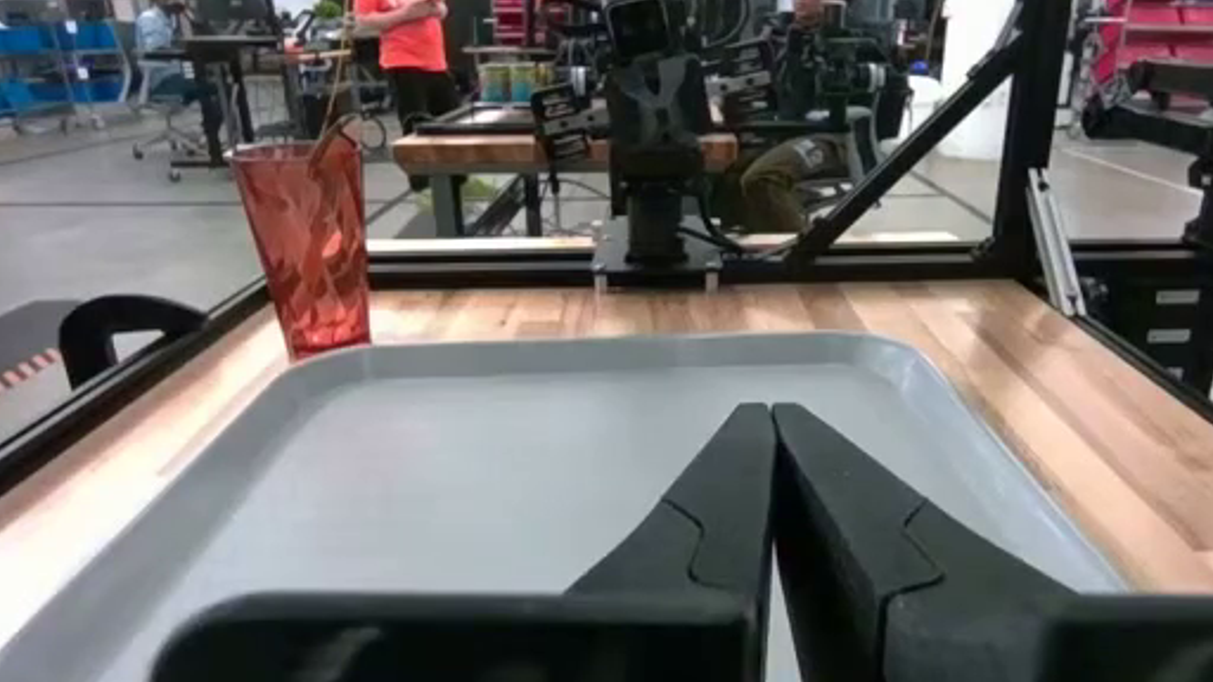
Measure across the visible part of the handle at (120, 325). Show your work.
Actual size: about 9.1 cm
Edge pixels: (61, 354), (172, 300)
Size in pixels = sqrt((172 - 61)^2 + (354 - 300)^2) = 123 px
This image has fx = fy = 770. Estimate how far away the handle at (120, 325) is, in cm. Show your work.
Depth = focal length * actual size / size in pixels = 770 * 9.1 / 123 = 57.0 cm
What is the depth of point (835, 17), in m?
1.727
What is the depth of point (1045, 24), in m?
0.688
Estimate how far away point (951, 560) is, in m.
0.063
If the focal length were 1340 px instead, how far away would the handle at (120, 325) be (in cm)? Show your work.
Depth = focal length * actual size / size in pixels = 1340 * 9.1 / 123 = 99.1 cm
